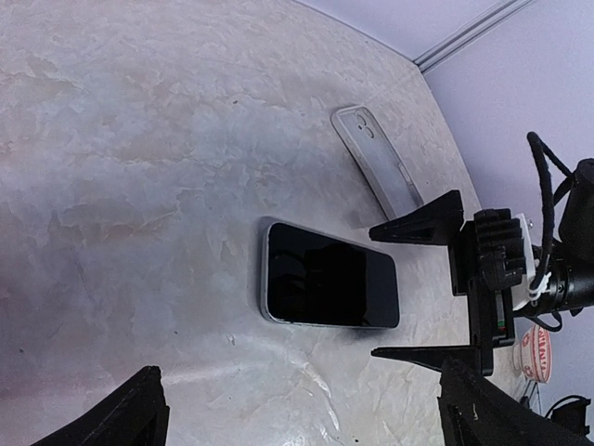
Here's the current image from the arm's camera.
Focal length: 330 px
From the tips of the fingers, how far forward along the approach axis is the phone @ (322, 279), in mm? approx. 138 millimeters
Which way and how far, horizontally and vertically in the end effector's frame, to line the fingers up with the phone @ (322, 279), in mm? 18 millimeters right; 57 millimeters down
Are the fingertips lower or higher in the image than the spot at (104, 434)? higher
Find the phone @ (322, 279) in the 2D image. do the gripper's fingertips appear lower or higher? lower
